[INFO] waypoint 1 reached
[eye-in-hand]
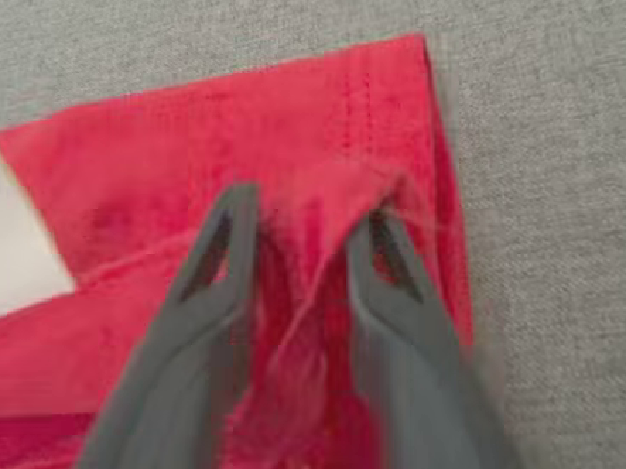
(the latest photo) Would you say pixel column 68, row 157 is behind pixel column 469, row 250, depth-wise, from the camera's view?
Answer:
yep
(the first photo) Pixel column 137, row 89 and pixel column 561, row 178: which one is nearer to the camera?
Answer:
Pixel column 561, row 178, by the look of it.
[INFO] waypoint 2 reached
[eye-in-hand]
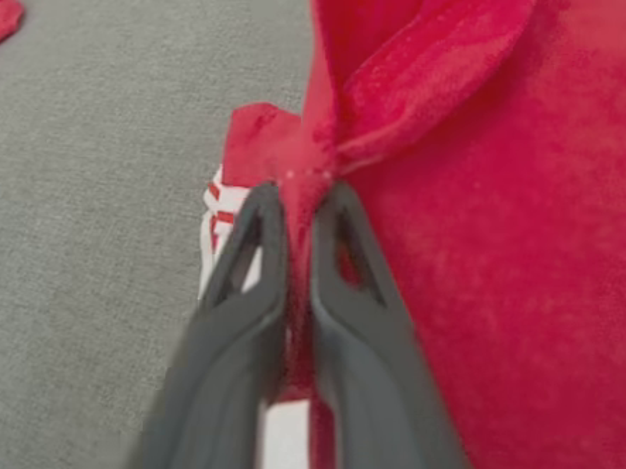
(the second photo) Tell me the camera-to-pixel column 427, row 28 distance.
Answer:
It's about 13.0 cm away.
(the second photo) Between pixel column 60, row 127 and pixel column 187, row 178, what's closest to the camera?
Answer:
Pixel column 187, row 178, I think.
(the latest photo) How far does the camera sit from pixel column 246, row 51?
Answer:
Approximately 30.5 cm.
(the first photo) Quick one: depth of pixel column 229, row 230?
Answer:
Maybe 10.2 cm.
